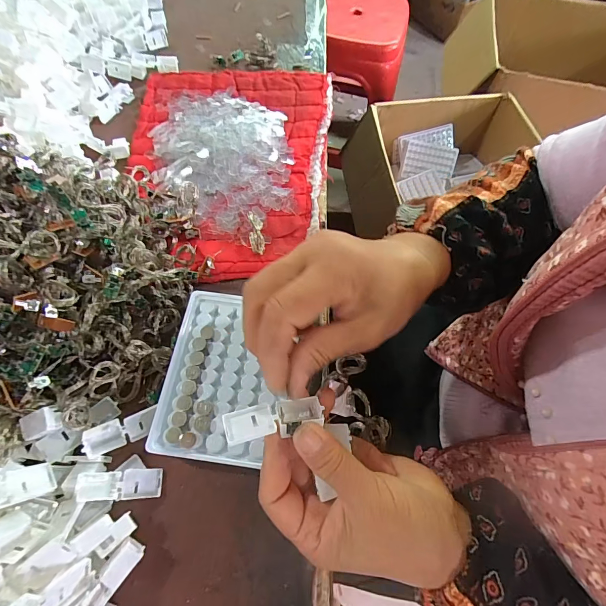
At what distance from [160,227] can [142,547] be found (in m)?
0.262

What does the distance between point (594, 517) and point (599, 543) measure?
0.050 ft

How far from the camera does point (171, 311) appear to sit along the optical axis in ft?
1.049

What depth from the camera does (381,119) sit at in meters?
0.803

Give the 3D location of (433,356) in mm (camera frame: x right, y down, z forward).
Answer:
(140, 57, 384)

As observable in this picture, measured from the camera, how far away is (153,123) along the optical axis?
0.423 meters

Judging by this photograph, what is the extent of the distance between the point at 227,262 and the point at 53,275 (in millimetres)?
140

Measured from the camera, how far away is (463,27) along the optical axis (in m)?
1.014

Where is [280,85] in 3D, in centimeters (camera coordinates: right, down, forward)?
(-2.8, -27.9, 45.8)

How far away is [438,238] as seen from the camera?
23.9 centimetres

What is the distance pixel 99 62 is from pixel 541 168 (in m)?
0.509

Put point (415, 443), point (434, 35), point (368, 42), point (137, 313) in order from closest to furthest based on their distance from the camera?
point (137, 313) → point (415, 443) → point (368, 42) → point (434, 35)

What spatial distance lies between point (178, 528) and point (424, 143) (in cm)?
90.1

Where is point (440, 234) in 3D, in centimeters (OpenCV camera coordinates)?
(9.2, -4.6, 23.8)

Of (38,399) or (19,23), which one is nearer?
(38,399)

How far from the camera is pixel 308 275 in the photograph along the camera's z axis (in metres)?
0.179

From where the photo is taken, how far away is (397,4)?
100.4 centimetres

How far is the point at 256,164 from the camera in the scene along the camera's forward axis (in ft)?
1.292

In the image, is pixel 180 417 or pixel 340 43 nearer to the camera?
pixel 180 417

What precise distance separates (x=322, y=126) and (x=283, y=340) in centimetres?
34.3

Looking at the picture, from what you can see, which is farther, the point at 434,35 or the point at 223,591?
the point at 434,35

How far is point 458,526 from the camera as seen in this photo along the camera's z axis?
0.203 m

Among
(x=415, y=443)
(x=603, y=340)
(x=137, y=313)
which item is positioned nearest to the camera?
(x=603, y=340)
